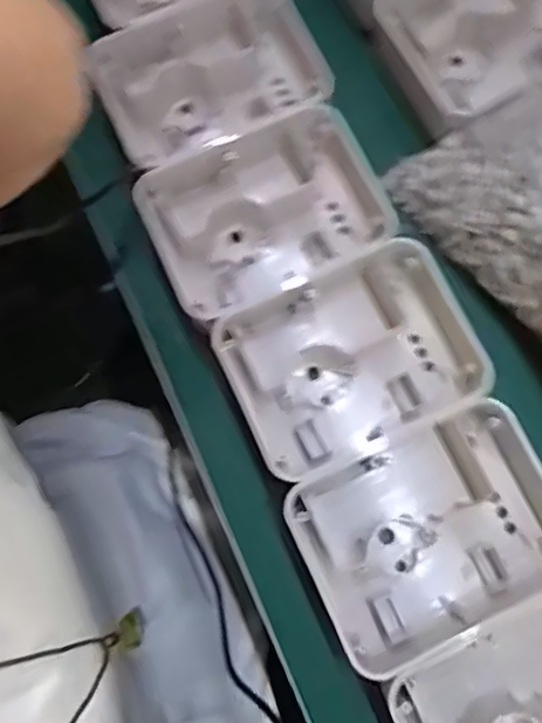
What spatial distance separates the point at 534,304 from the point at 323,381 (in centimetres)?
12.4

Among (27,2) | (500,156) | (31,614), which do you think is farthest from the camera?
(500,156)

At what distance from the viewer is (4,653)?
251 millimetres

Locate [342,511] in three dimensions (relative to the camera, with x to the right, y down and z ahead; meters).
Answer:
(0.040, 0.083, 0.369)

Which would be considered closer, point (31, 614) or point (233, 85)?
point (31, 614)

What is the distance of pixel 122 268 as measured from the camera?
0.407 m

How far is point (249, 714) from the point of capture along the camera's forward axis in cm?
44.0

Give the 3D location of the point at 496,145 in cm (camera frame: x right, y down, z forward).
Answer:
(12.4, -11.9, 35.3)

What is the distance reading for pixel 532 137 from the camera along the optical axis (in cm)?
33.8

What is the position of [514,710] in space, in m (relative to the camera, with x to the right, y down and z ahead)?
(0.124, 0.177, 0.344)

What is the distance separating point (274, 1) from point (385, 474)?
0.298 m

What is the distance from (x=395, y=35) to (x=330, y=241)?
0.135 m

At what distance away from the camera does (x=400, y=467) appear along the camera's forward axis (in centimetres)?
37.1

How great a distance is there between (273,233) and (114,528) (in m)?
0.210

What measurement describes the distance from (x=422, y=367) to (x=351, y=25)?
237mm

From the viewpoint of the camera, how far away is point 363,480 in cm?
37.2

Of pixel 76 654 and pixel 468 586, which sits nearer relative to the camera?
pixel 76 654

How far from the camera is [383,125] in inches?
19.40

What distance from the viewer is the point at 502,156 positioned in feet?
1.137

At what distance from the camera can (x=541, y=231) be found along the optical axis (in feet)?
1.101

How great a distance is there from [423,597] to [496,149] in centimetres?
24.5

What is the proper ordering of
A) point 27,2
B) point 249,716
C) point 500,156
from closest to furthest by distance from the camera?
point 27,2
point 500,156
point 249,716

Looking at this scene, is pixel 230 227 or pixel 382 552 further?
pixel 230 227
